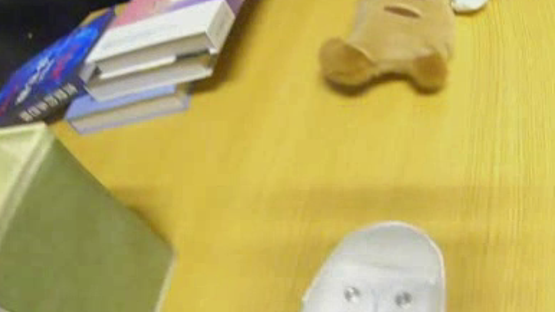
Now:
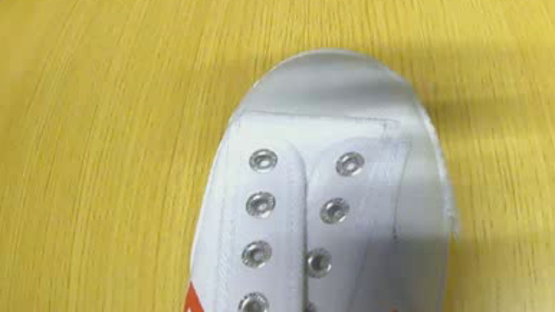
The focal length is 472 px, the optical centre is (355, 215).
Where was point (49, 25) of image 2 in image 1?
[478, 155]
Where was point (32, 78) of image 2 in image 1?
[487, 212]
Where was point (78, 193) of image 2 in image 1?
out of view
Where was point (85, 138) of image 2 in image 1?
out of view
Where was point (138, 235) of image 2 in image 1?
out of view
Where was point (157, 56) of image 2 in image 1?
out of view
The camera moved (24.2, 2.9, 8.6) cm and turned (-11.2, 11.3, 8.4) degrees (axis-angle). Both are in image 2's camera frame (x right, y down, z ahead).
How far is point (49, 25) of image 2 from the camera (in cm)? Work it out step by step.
Same point in image 1: (478, 155)
Lens distortion: too large to triangulate
Depth by eye ~ 27.2 cm
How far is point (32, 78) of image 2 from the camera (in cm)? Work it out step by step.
Same point in image 1: (487, 212)
Lens distortion: too large to triangulate
Depth by eye ~ 25.2 cm
